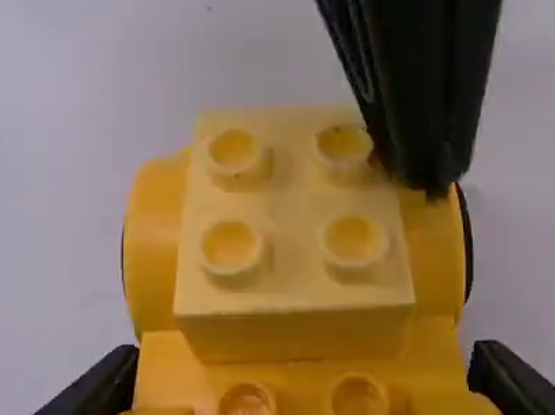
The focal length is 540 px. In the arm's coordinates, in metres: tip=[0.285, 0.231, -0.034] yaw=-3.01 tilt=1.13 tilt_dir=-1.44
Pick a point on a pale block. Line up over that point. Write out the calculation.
Pale block: at (293, 333)
Going straight down, the gripper lands at: (315, 374)
Error right in the picture ≈ -0.001 m
Error up in the picture ≈ -0.003 m
Picture right, in the arm's axes = (cos(yaw), sin(yaw)) = (cos(-3.01), sin(-3.01)) = (-0.991, -0.131)
Picture up, in the arm's axes = (-sin(yaw), cos(yaw)) = (0.131, -0.991)
Move = error right × picture right + error up × picture up = -0.001 × (-0.991, -0.131) + (-0.003) × (0.131, -0.991) = (0.001, 0.003) m
New position = tip + move = (0.285, 0.231) + (0.001, 0.003) = (0.286, 0.234) m
Length of the move = √(0.001² + 0.003²) = 0.003 m
Lined up before the move (within 0.02 m)? 0.003 < 0.02, so yes
